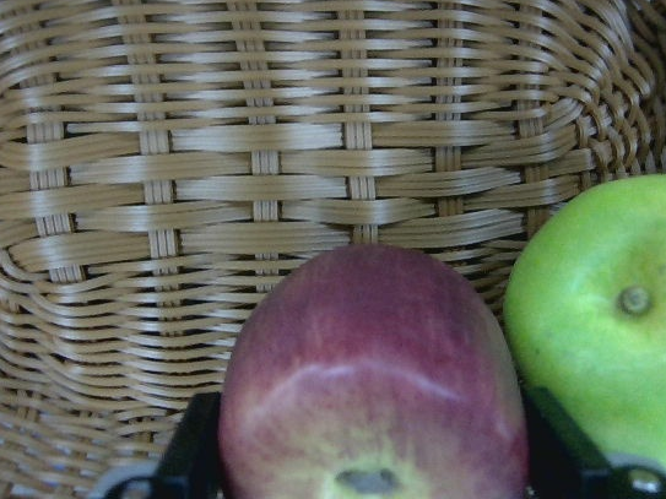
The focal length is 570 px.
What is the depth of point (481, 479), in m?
0.121
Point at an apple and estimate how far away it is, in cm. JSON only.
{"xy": [371, 385], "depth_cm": 11.9}
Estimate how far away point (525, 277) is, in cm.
16.9
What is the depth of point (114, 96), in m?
0.178
